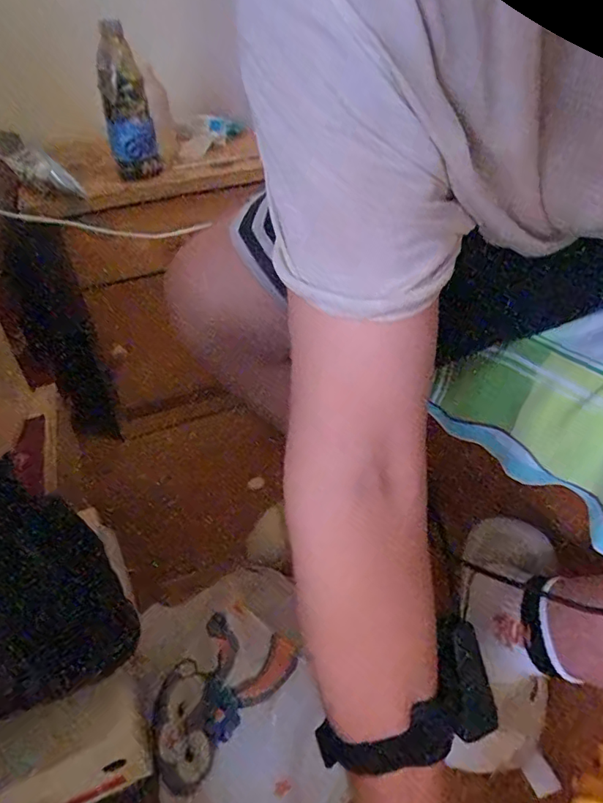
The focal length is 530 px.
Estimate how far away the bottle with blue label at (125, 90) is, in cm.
73.1
